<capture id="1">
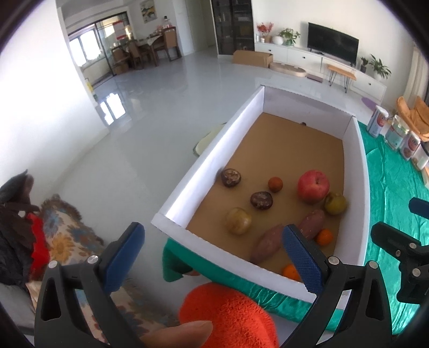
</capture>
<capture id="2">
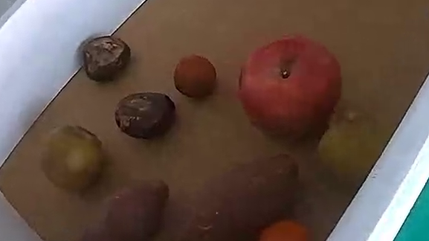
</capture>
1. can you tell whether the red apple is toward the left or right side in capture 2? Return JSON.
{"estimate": "right"}
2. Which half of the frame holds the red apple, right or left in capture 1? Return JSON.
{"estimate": "right"}
